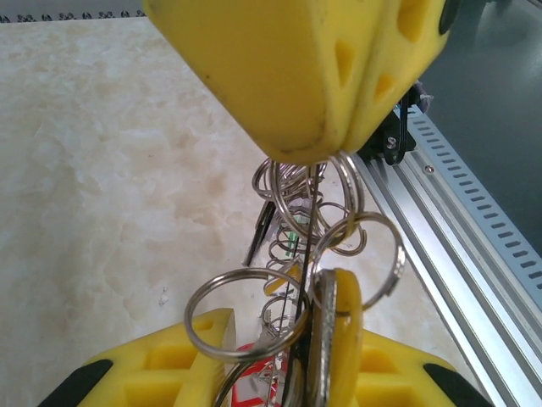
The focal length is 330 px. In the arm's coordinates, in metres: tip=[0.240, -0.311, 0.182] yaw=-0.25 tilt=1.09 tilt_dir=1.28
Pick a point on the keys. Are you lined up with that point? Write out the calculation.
Keys: at (322, 338)
Spot straight below the gripper: (247, 397)
Gap right in the image ≈ 0.010 m
Gap up in the image ≈ -0.010 m (as if seen from straight overhead; perspective puts the point's pixel above the landing spot)
Image right, in the arm's axes = (cos(yaw), sin(yaw)) = (cos(-0.25), sin(-0.25)) = (0.969, -0.247)
Image up, in the arm's axes = (-sin(yaw), cos(yaw)) = (0.247, 0.969)
Move = gap right × image right + gap up × image up = 0.010 × (0.969, -0.247) + (-0.010) × (0.247, 0.969) = (0.007, -0.012) m
Goal = tip + move = (0.240, -0.311) + (0.007, -0.012) = (0.247, -0.323) m
Distance to move = √(0.007² + (-0.012)²) = 0.014 m
Lined up (within 0.02 m)? 0.014 < 0.02, so yes
